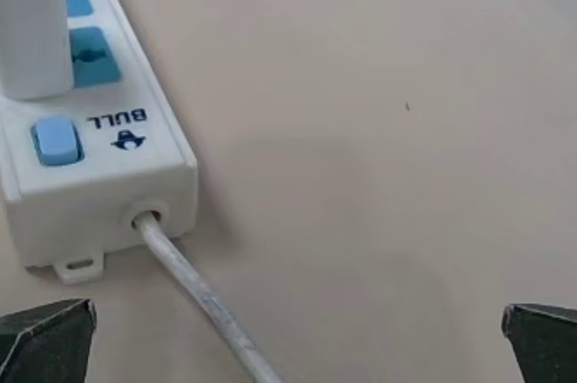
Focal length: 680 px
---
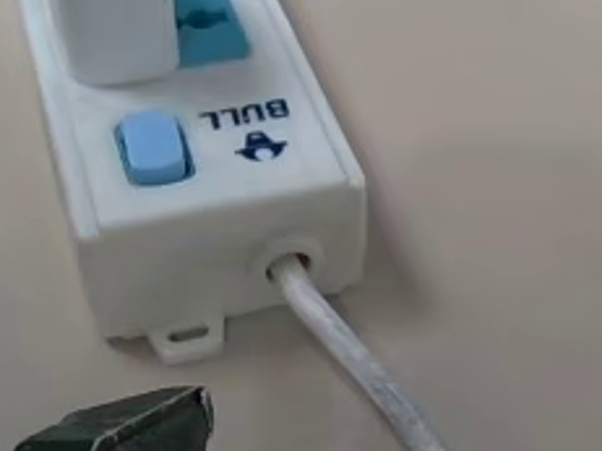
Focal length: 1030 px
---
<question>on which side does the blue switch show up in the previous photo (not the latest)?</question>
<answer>left</answer>
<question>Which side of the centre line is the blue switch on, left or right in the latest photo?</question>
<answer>left</answer>
